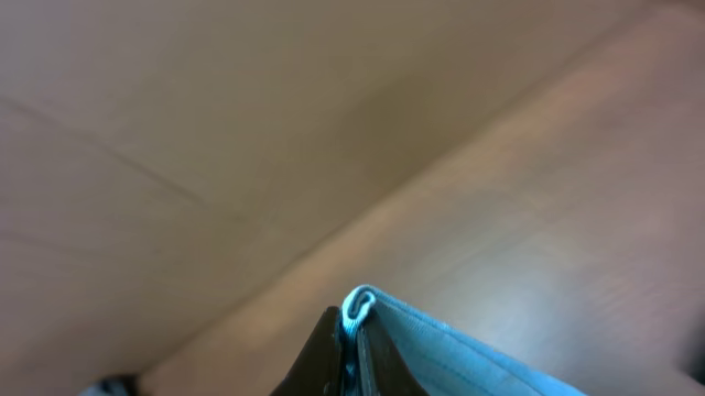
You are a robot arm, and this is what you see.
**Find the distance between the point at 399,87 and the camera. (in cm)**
That's 45cm.

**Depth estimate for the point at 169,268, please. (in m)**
I'd estimate 0.52m.

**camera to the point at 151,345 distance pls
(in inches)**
Maybe 25in.

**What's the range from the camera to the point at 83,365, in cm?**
It's about 60cm away.

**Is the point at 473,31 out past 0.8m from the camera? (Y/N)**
N

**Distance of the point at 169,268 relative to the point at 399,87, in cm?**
41cm

